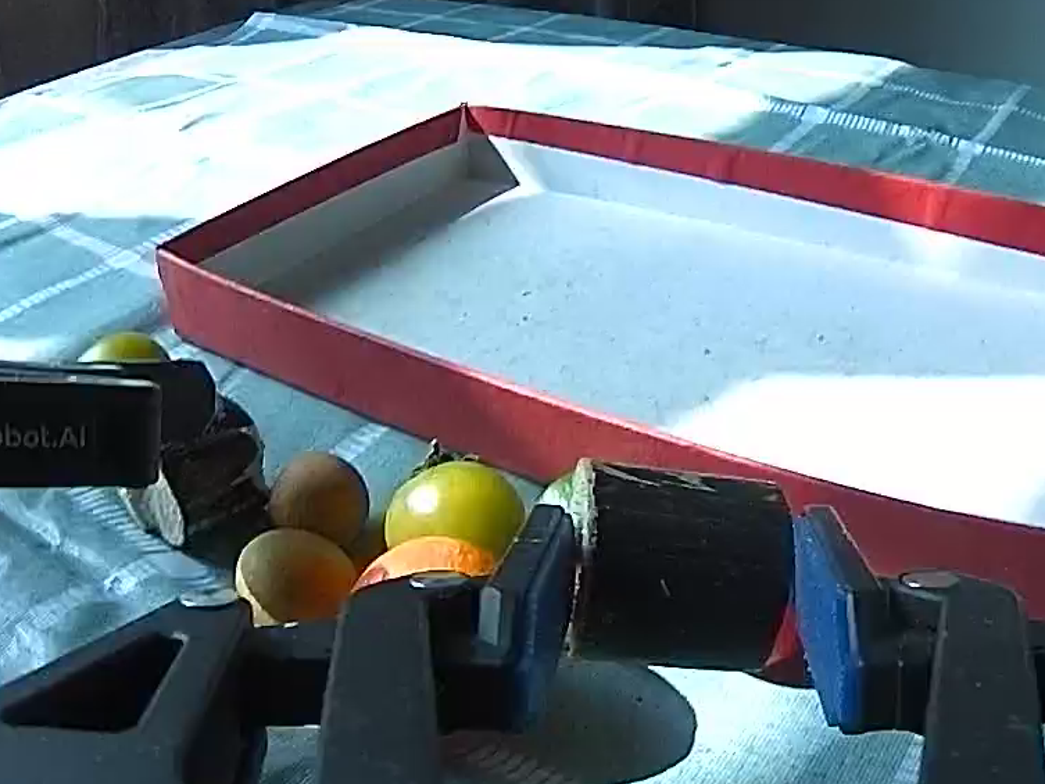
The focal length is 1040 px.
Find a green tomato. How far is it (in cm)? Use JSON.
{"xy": [465, 500], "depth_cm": 22.8}
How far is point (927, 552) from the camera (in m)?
0.226
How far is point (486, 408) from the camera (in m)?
0.271
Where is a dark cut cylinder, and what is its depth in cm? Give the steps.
Pixel: (689, 557)
Edges: (667, 663), (687, 474)
Apparent size = sqrt((687 - 667)**2 + (663 - 474)**2) = 190 px
Real size ~ 2.6 cm
Depth = focal length * real size / apparent size = 1040 * 2.6 / 190 = 14.2 cm
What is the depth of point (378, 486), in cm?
28.0
